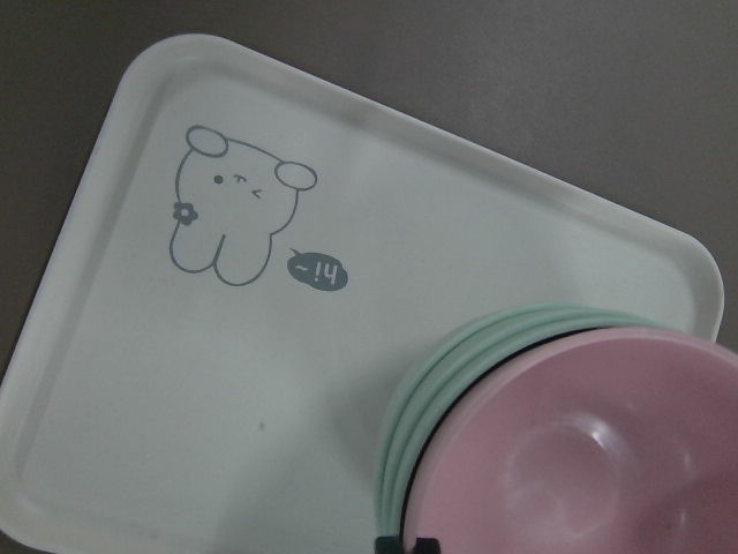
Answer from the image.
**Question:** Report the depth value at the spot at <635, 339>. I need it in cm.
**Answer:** Approximately 17.4cm

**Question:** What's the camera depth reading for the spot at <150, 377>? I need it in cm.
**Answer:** Approximately 23.1cm

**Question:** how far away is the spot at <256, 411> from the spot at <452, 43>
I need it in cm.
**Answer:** Approximately 19.9cm

